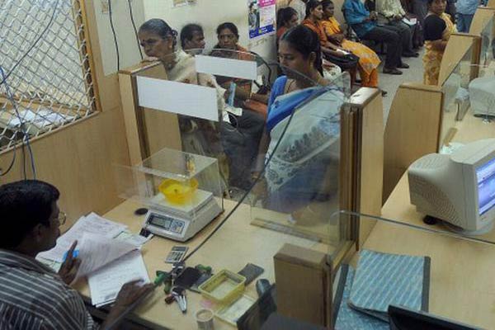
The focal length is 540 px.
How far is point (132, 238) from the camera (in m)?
2.126
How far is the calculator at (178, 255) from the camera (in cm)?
200.4
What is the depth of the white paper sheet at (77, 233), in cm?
219.3
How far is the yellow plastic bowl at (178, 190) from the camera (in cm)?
218.0
